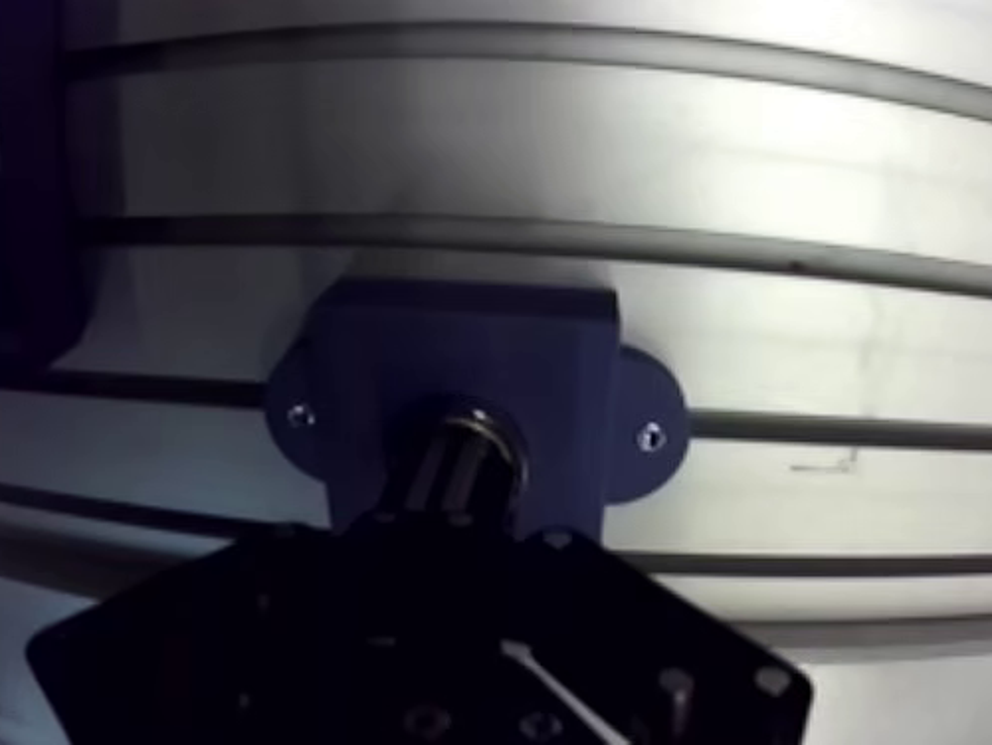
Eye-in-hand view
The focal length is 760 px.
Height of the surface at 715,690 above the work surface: 12 cm
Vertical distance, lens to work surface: 19 cm
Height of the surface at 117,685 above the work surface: 12 cm
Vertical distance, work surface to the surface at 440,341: 3 cm
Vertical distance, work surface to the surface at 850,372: 0 cm
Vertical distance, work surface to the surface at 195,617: 11 cm
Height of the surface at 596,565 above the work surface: 9 cm
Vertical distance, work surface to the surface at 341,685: 13 cm
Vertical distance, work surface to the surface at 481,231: 0 cm
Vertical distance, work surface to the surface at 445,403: 3 cm
